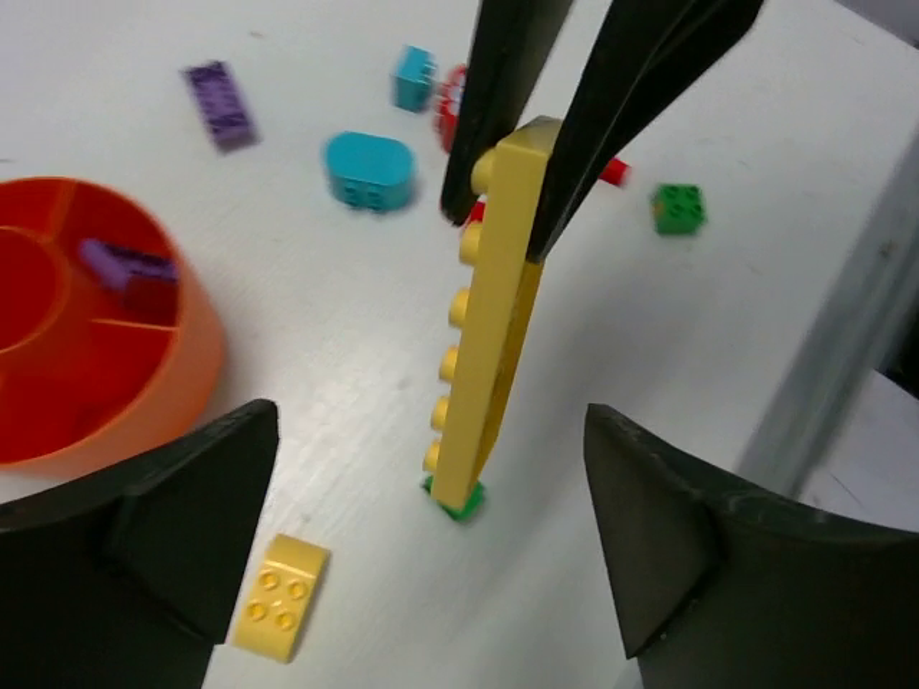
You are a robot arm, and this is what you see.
To tow the purple brick at column 211, row 85 farther from the green lego brick at column 678, row 204, which way should the robot drag it, right or left?
=> left
Hauling the green lego brick at column 678, row 204 over to the purple brick at column 211, row 85, which side of the green lego brick at column 678, row 204 is the trailing side, left or right?
=> right
To drag a selection box from the center of the green lego brick at column 678, row 204 to the center of the purple brick at column 211, row 85 in top-origin pixel coordinates, would the y displacement be positive or negative?
=> negative
